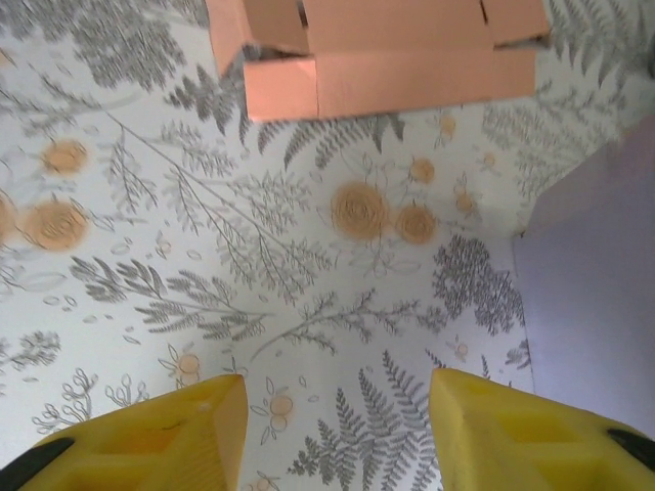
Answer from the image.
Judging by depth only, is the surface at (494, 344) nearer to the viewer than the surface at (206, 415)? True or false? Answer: false
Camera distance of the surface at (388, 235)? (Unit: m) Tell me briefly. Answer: About 0.267m from the camera.
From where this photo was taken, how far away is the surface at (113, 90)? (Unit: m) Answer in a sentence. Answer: It's about 0.234m away.
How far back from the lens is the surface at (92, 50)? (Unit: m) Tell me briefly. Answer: Approximately 0.234m.
